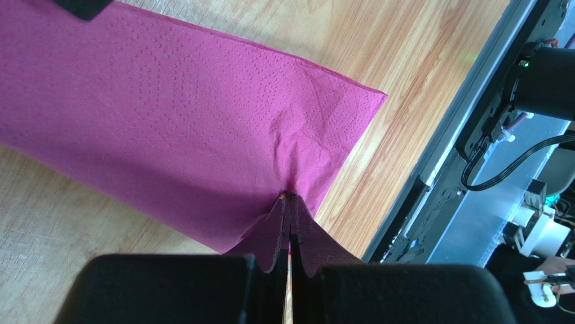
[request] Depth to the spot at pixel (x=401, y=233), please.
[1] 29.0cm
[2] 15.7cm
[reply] [1] 29.0cm
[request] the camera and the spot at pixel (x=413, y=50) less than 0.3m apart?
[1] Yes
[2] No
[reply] [1] Yes
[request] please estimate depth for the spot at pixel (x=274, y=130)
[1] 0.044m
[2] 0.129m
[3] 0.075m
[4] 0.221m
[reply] [2] 0.129m
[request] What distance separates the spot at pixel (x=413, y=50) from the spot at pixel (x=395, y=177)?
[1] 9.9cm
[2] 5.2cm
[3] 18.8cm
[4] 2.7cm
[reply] [1] 9.9cm
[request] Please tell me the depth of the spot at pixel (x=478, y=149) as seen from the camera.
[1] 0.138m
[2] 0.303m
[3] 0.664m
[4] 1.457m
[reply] [2] 0.303m
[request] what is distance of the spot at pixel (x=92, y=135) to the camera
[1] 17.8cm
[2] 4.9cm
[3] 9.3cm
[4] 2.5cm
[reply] [3] 9.3cm
